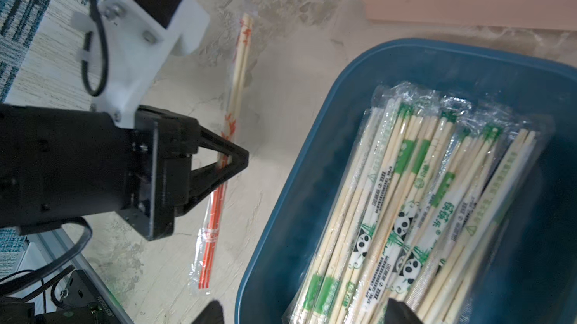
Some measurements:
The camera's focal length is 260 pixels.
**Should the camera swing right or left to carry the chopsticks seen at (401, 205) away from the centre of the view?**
left

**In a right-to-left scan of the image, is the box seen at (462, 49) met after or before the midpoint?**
before

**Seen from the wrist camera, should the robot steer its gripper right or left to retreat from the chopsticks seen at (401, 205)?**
left

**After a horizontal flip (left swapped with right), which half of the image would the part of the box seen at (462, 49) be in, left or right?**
left

